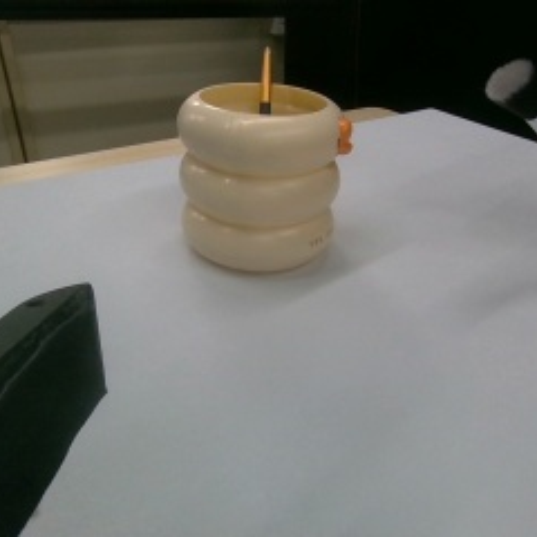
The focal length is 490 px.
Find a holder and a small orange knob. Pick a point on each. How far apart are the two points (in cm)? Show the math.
Holder: at (260, 177), depth ≈ 27.3 cm
Small orange knob: at (345, 135), depth ≈ 28.3 cm
Gap in the image plane ≈ 5.6 cm
Depth gap = 28.3 - 27.3 = 1.0 cm
Distance = sqrt(gap in the image plane^2 + depth gap^2) = sqrt(5.6^2 + 1.0^2) = 5.7 cm
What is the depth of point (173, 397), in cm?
22.1
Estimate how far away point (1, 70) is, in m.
1.273
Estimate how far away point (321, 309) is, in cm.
28.3
